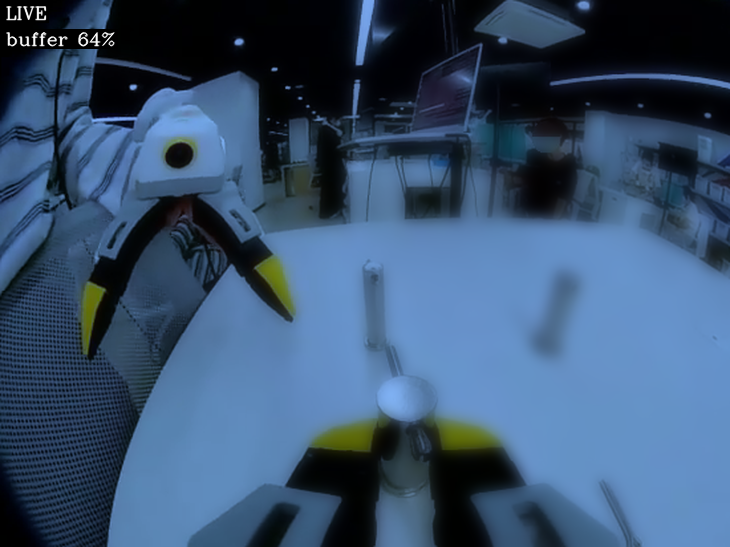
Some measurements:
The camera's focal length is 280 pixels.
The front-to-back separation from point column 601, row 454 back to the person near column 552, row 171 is 59 inches.
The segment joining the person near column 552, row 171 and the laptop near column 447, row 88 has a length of 60 inches.
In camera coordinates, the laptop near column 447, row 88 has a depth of 23 inches.
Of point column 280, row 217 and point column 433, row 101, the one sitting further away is point column 280, row 217.
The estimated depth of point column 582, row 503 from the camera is 3 inches.
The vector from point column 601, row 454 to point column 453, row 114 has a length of 27 inches.
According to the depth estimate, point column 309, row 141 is 201 inches from the camera.
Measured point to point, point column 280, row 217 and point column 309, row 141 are 87 inches apart.
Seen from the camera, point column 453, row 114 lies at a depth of 22 inches.
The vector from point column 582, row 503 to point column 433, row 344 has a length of 6 inches.
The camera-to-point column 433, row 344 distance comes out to 8 inches.
